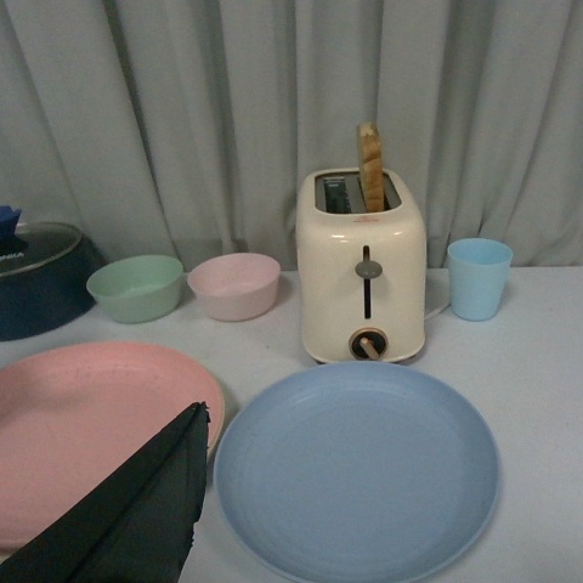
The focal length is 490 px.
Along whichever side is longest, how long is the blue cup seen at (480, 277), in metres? 0.106 m end to end.
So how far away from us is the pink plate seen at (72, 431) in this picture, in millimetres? 447 mm or so.
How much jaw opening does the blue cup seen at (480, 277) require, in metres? I'd put it at 0.068 m.
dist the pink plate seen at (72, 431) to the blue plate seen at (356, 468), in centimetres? Estimated: 26.7 cm.
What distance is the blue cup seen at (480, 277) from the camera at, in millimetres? 565 mm from the camera.
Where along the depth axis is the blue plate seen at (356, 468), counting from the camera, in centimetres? Its depth is about 40.8 cm.
